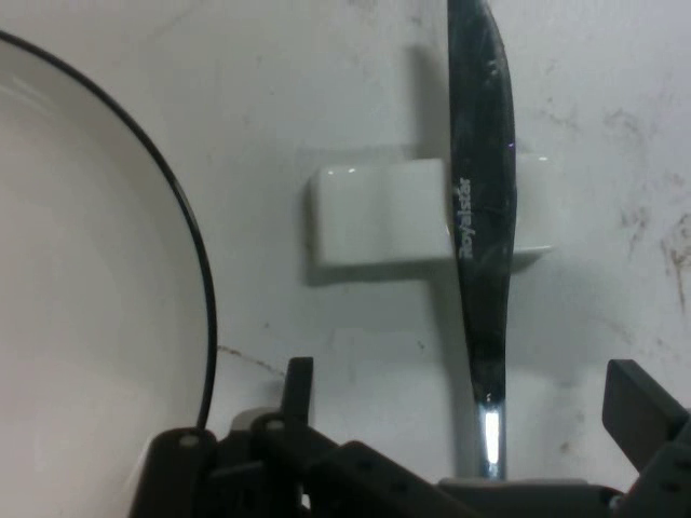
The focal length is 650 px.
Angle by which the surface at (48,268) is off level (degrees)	0
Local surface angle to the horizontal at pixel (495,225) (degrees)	8
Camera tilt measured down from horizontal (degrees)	88
